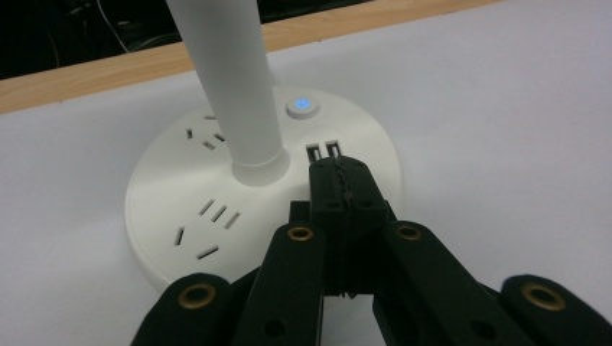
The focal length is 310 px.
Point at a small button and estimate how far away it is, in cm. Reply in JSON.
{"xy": [302, 105], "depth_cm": 15.2}
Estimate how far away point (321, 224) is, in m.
0.078
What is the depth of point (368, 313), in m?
0.120
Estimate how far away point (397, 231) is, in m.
0.075
